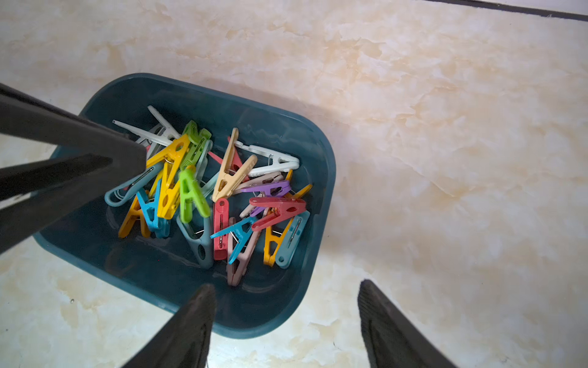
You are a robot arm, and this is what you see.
Which is closer: the spot at (419, 94), the blurred green clothespin located at (191, 197)? Reply in plain English.
The blurred green clothespin located at (191, 197) is closest.
Which has the lower depth value, the spot at (254, 54) or the spot at (416, 199)? Reply in plain English.
The spot at (416, 199) is the nearer one.
closer to camera: the spot at (415, 272) or the spot at (271, 64)? Reply in plain English.
That would be the spot at (415, 272).
what is the distance from camera to the spot at (339, 54) minus the distance to the spot at (46, 197)
Roughly is fine. Reply in plain English.
My estimate is 20 centimeters.
What is the true 3D distance from the blurred green clothespin located at (191, 197) to the spot at (416, 199)? Roughly is fine. Reply in plain English.
It comes to 24 centimeters.
